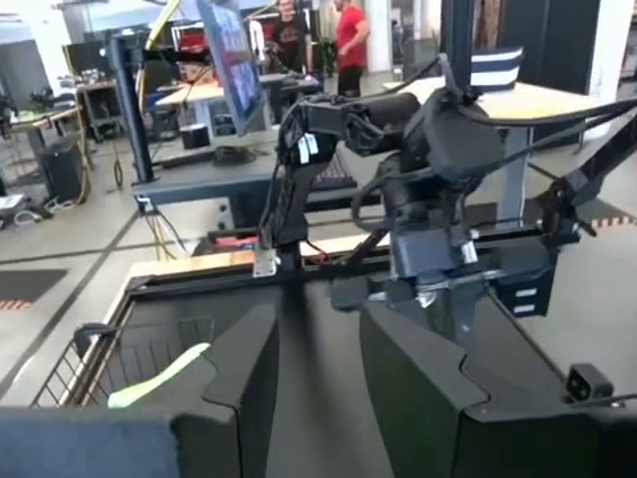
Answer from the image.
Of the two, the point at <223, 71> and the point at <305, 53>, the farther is the point at <305, 53>.
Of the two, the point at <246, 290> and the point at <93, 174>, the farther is the point at <93, 174>.
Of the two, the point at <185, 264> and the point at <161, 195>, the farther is the point at <161, 195>.
